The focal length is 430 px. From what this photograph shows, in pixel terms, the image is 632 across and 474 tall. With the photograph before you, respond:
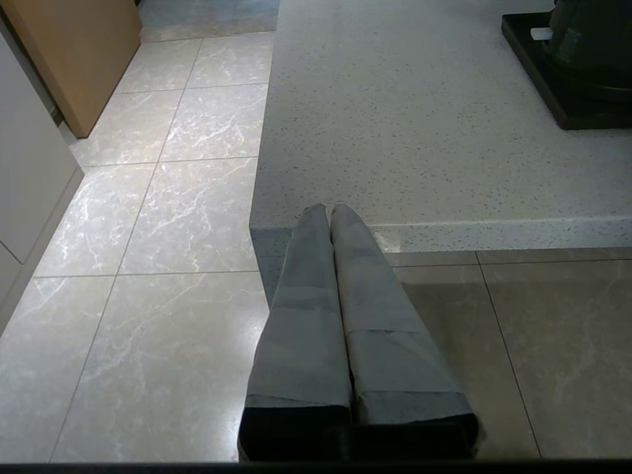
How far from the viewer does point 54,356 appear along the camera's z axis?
47.95 inches

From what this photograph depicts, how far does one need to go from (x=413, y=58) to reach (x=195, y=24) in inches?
100.24

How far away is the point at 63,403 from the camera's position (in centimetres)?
112.5

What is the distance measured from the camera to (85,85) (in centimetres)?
195.4

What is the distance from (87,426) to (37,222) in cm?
77.0

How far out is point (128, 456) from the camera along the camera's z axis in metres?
1.028

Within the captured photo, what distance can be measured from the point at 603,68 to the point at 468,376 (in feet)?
3.080

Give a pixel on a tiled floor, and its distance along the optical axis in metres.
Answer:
[146, 216], 1.576 metres

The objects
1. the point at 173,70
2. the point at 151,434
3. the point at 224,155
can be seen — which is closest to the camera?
the point at 151,434

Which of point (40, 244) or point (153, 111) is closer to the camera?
point (40, 244)

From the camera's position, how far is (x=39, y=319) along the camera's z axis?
1306 millimetres

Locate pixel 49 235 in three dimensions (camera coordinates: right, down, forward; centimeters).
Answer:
(-97.8, -0.6, 151.1)

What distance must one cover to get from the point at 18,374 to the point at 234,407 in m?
0.663

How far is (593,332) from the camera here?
1.247 m

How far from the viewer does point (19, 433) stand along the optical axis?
1079mm

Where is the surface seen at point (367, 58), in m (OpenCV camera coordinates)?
(0.071, -0.247, 0.598)

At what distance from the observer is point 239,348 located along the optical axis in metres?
1.202

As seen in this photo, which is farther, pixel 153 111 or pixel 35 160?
pixel 153 111
